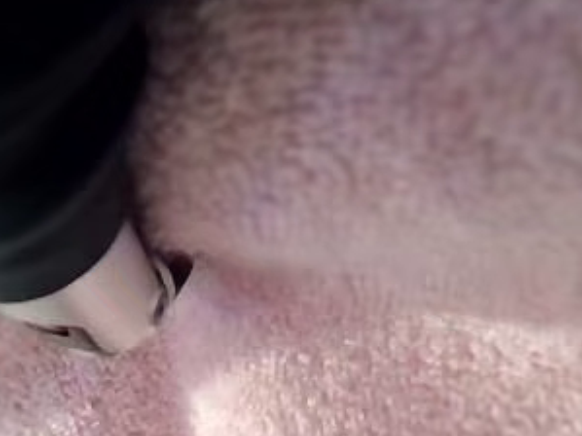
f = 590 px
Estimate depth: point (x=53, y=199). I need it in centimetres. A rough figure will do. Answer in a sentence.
In camera coordinates, point (x=53, y=199) has a depth of 7 cm.
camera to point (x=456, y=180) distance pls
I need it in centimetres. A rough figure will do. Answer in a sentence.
Relative to the camera, point (x=456, y=180) sits at a depth of 10 cm.
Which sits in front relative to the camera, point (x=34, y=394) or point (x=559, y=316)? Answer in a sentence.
Out of point (x=34, y=394) and point (x=559, y=316), closest to the camera is point (x=34, y=394).
